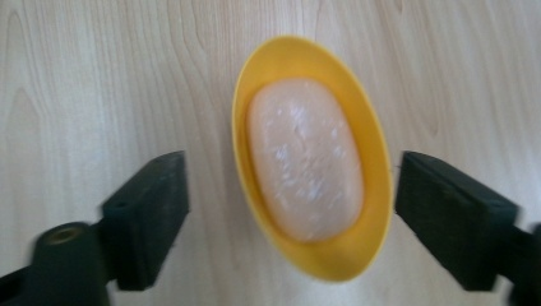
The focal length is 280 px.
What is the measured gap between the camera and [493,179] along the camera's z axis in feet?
0.650

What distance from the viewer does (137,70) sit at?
7.84 inches

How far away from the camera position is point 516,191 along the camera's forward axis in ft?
0.648

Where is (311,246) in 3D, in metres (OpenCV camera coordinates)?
(0.022, 0.050, 0.146)

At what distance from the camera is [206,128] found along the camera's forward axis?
195 mm

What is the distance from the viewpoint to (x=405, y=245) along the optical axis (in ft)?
0.621

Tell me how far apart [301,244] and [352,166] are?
4.9 centimetres

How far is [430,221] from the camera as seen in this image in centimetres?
8.0

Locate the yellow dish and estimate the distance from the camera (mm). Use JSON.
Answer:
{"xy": [313, 158], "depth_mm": 142}

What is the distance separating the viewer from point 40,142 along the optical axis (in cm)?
19.0

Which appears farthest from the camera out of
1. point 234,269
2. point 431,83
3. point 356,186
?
point 431,83

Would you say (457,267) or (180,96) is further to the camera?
(180,96)

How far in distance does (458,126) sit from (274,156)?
151 mm

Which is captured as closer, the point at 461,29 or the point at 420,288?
the point at 420,288

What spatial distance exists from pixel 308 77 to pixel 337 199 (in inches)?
2.78

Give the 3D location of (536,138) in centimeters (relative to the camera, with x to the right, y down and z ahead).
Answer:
(19.7, -1.1, 20.4)

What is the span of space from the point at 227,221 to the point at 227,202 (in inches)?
0.50

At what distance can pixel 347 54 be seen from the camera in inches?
8.19
